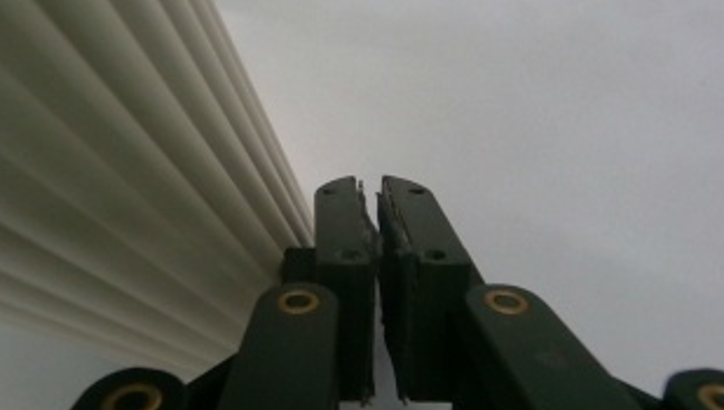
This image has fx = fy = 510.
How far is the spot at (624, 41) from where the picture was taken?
I'd estimate 13.6 cm.

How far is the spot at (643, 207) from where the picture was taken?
I'd estimate 11.7 cm.

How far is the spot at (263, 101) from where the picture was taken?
I'd estimate 14.2 cm.

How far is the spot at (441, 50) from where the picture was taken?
I'd estimate 14.2 cm.

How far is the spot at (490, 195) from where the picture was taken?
I'd estimate 12.2 cm.

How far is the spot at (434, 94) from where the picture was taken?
I'd estimate 13.6 cm.

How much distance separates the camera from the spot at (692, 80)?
Maybe 12.9 cm.

